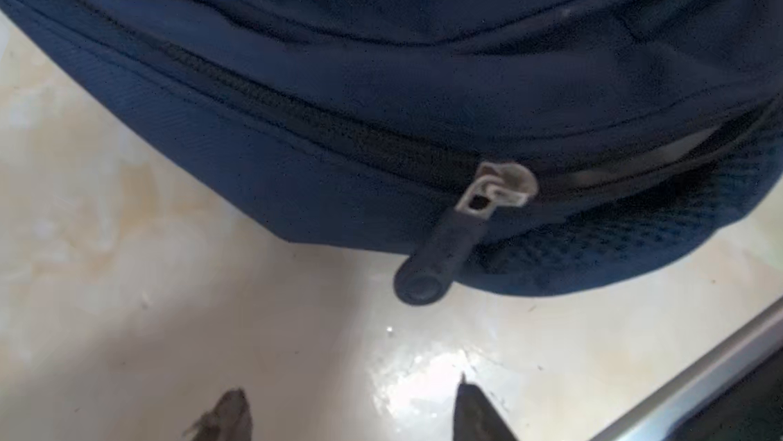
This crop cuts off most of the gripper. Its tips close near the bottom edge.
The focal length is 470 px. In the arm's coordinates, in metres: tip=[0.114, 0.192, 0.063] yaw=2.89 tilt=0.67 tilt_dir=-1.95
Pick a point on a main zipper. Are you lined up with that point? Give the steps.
Main zipper: at (252, 97)
Going straight down, the gripper lands at: (325, 369)
Gap right in the picture ≈ -0.023 m
Gap up in the picture ≈ 0.068 m
Picture right, in the arm's axes = (cos(yaw), sin(yaw)) = (cos(2.89), sin(2.89)) = (-0.969, 0.249)
Picture up, in the arm's axes = (-sin(yaw), cos(yaw)) = (-0.249, -0.969)
Move = gap right · picture right + gap up · picture up = -0.023 · (-0.969, 0.249) + 0.068 · (-0.249, -0.969) = (0.005, -0.072) m
Target = tip + move = (0.114, 0.192) + (0.005, -0.072) = (0.119, 0.120) m
Length of the move = √(0.005² + (-0.072)²) = 0.072 m
Lined up (within 0.02 m)? 0.072 ≥ 0.02, so no
